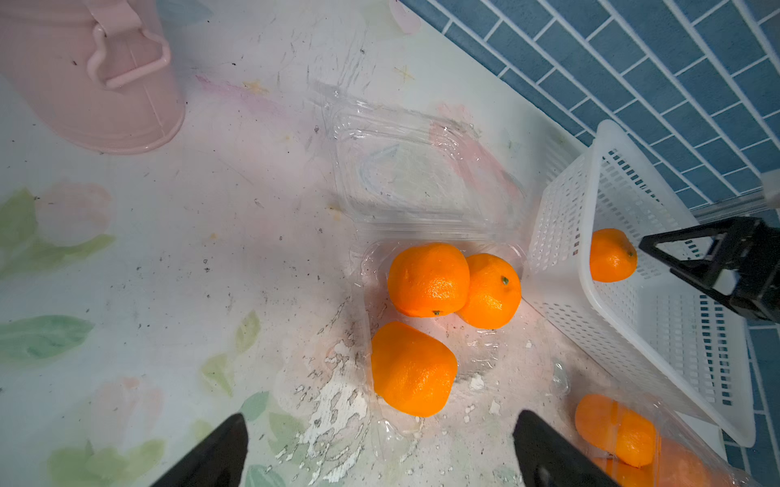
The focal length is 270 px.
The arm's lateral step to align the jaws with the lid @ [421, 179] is 4.9 cm right.
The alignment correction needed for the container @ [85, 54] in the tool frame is 15.3 cm left and 11.3 cm up.
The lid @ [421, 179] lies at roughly 33.5 cm from the camera.
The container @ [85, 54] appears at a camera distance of 14.1 cm.
